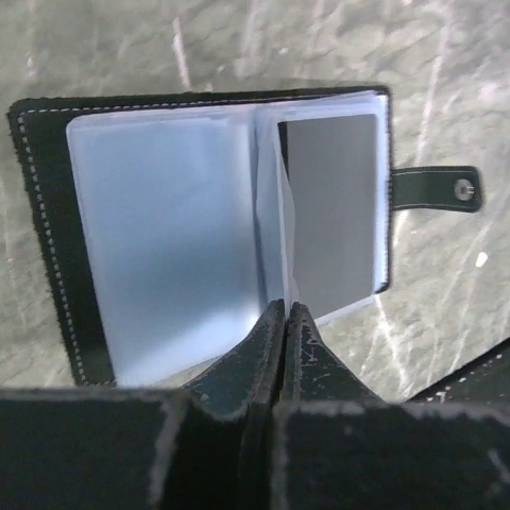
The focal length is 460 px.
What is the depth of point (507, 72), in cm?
26.8
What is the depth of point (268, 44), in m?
0.183
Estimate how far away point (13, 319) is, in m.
0.155
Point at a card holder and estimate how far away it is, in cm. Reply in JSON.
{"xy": [213, 197], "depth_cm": 17.5}
